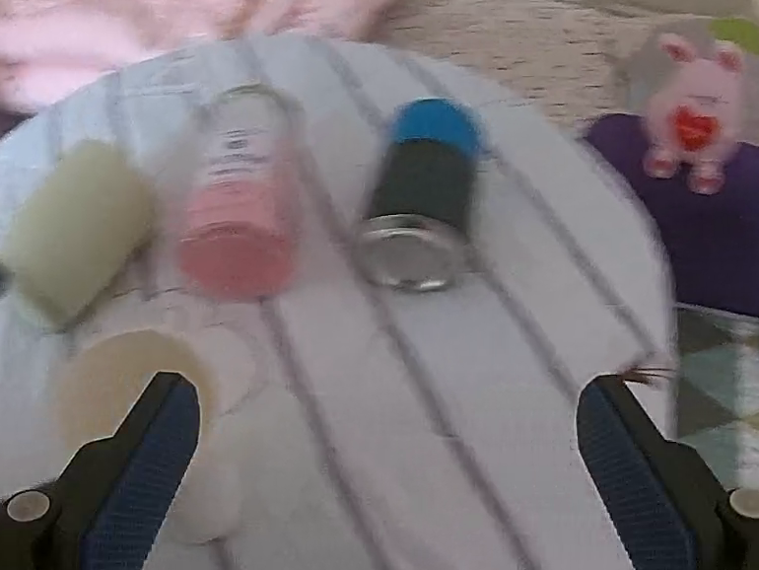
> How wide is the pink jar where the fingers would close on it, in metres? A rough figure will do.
0.06 m.
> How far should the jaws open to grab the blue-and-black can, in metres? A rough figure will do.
0.06 m.
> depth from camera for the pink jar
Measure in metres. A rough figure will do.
0.31 m.
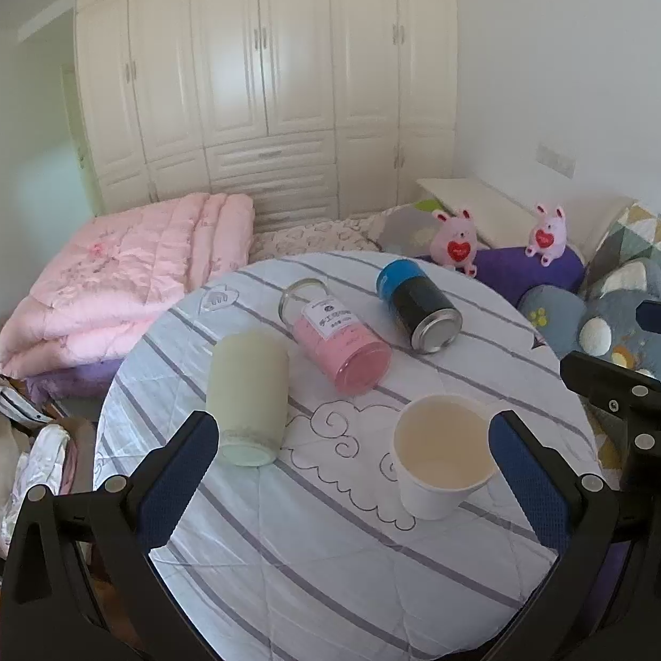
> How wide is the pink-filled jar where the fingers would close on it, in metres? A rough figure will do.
0.06 m.
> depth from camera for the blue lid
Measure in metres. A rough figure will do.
0.39 m.
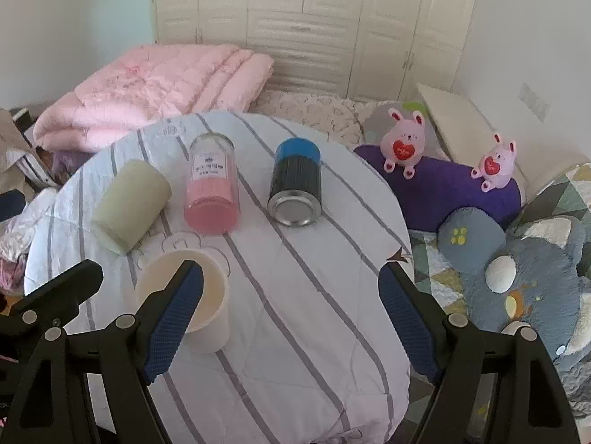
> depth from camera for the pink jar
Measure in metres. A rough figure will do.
0.30 m.
